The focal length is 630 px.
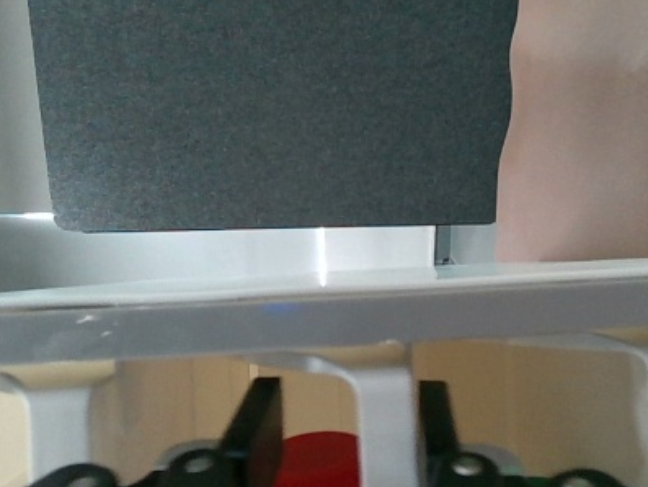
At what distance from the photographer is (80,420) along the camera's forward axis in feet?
0.444

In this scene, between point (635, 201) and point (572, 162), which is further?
point (572, 162)

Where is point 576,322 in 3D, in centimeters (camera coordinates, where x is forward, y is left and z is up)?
(13.2, -5.4, -1.7)

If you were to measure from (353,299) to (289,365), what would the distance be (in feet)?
0.071

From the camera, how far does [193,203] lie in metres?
2.640

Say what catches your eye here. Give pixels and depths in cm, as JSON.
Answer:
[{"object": "button", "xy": [310, 479], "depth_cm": 18.5}]

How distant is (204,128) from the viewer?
2550mm

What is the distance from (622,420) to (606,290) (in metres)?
0.047

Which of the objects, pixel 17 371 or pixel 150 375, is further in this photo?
pixel 150 375

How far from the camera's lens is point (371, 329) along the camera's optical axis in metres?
0.132

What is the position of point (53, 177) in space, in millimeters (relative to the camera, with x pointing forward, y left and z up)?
(2587, 1063, 265)

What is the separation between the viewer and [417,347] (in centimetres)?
14.0

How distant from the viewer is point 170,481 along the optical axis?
0.119 meters

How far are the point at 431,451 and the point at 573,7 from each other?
36.0 cm

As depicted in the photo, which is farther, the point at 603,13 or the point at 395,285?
the point at 603,13

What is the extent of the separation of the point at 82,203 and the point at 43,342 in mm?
2655

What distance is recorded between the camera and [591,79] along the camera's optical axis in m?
0.373

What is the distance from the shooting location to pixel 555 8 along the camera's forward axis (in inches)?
16.58
